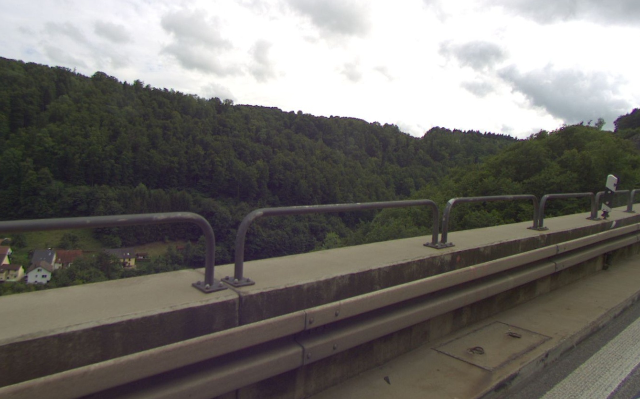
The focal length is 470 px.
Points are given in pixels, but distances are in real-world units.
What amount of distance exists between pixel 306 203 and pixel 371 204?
0.67 meters

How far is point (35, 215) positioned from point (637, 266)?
858cm

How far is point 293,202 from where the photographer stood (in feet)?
9.43

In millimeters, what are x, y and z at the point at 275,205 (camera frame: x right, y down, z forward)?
(-270, 33, 2829)

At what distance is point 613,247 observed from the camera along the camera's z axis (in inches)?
291

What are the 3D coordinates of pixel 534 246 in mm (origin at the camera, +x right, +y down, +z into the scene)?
(2291, 477, 5521)

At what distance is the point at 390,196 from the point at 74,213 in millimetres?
2228

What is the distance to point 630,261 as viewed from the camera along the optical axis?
8.34m

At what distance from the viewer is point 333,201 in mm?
3169

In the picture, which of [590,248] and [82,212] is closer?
[82,212]

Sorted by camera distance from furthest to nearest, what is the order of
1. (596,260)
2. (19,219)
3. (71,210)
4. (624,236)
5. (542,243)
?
(624,236) → (596,260) → (542,243) → (71,210) → (19,219)

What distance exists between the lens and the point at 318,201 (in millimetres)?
3072

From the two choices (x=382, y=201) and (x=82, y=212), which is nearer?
(x=82, y=212)

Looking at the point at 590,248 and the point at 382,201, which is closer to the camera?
the point at 382,201

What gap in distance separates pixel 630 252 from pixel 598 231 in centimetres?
269

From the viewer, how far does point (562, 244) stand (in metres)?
5.50

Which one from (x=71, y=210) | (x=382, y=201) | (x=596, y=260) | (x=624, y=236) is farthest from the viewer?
(x=624, y=236)

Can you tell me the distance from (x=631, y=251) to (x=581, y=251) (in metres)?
3.42

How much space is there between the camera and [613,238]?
7445 mm

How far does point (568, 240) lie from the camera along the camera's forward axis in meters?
5.71

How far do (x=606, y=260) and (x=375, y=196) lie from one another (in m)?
5.78

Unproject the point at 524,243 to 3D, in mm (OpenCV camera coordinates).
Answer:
(2116, 440, 5348)

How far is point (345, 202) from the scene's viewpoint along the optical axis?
3239 millimetres
